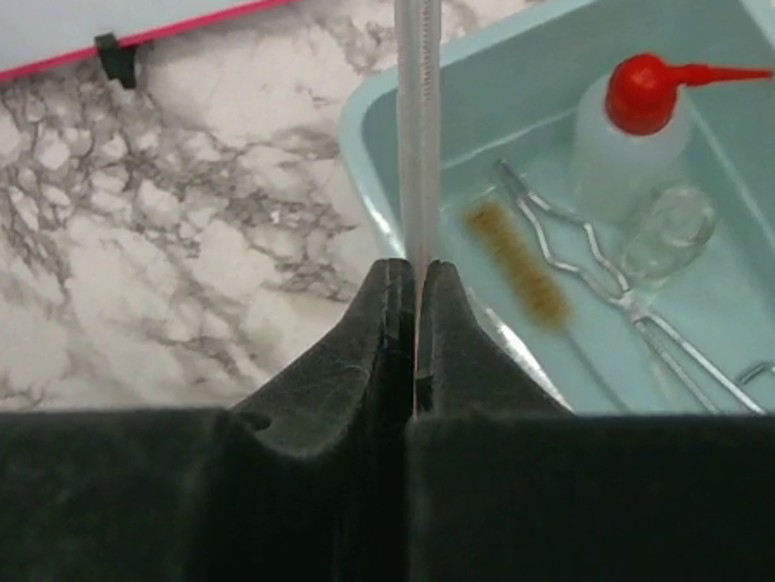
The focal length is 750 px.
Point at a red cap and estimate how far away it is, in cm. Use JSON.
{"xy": [646, 80], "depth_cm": 34.2}
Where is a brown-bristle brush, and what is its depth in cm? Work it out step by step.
Position in the image: (488, 219)
Opposite edges: (478, 205), (561, 326)
Span in pixels = √((561 - 478)² + (326 - 205)²) = 147 px
True span ≈ 9.0 cm
Distance from the camera = focal length × true span / span in pixels = 750 × 9.0 / 147 = 45.9 cm
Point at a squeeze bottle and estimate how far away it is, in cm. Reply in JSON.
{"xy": [630, 132], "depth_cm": 36.8}
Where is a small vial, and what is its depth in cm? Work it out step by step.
Position in the image: (672, 222)
Opposite edges: (637, 208), (691, 262)
Span in pixels = √((691 - 637)² + (262 - 208)²) = 76 px
True span ≈ 3.9 cm
Distance from the camera = focal length × true span / span in pixels = 750 × 3.9 / 76 = 38.5 cm
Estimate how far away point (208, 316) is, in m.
0.479
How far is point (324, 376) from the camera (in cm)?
8.7
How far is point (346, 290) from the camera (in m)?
0.477
